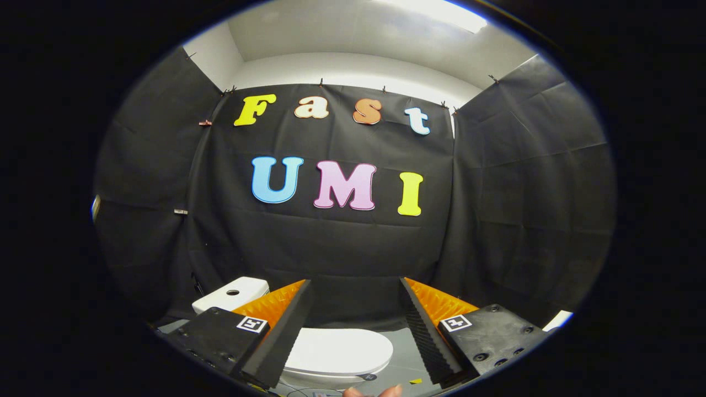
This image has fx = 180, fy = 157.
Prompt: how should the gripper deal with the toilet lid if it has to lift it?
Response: lift gently by the front edge, don't let it slam

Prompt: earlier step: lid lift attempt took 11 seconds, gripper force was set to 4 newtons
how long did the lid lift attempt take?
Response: 11 seconds

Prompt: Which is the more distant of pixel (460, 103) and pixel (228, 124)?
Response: Pixel (460, 103)

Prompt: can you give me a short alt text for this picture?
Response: fisheye gripper view of a toilet and colorful wall letters

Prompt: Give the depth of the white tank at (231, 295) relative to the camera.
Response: 41.7cm

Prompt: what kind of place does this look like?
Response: it looks like a small bathroom with black cloth hung over the walls.

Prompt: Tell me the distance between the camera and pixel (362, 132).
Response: 107.4cm

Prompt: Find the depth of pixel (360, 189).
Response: 103.0cm

